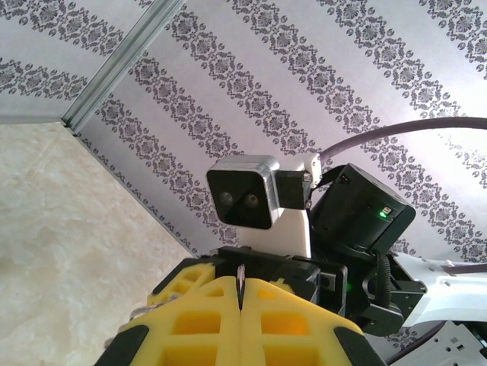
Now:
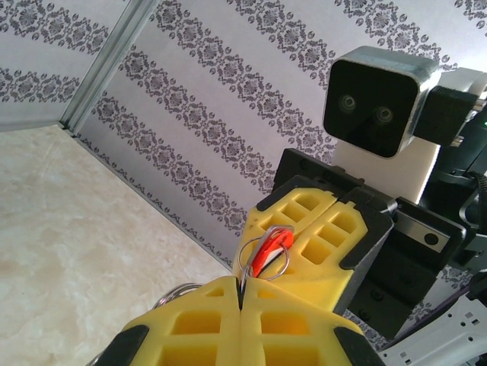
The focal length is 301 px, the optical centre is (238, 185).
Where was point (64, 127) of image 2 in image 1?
[66, 125]
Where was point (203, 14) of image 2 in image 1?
[218, 29]
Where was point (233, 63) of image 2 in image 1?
[243, 79]
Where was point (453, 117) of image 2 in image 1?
moved
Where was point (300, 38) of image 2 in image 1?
[311, 62]
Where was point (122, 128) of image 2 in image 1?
[124, 132]
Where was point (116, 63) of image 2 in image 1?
[127, 67]
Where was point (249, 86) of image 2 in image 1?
[257, 103]
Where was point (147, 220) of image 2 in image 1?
[143, 227]
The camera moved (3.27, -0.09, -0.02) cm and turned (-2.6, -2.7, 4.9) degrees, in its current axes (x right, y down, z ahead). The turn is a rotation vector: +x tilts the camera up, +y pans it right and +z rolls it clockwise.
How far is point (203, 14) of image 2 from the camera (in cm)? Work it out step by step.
Same point in image 1: (218, 29)
Lens distortion: small
With the camera's turn undone = (218, 29) rotated by (2.6, 2.7, -4.9) degrees = (218, 14)
Disparity in x = 218 - 203 = 15 px
Pixels from centre = 218 - 238 = -20 px
Depth = (focal length * move right - pixels from centre * move ahead) / disparity = (301 * 3.27 - (-20) * (-0.02)) / 15 = (984.27 - 0.4) / 15 = 983.87 / 15 = 65.6 cm
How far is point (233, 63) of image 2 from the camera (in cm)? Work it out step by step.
Same point in image 1: (243, 79)
Lens distortion: small
With the camera's turn undone = (243, 79) rotated by (2.6, 2.7, -4.9) degrees = (248, 63)
Disparity in x = 248 - 233 = 15 px
Pixels from centre = 248 - 238 = 10 px
Depth = (focal length * move right - pixels from centre * move ahead) / disparity = (301 * 3.27 - 10 * (-0.02)) / 15 = (984.27 - (-0.2)) / 15 = 984.47 / 15 = 65.6 cm
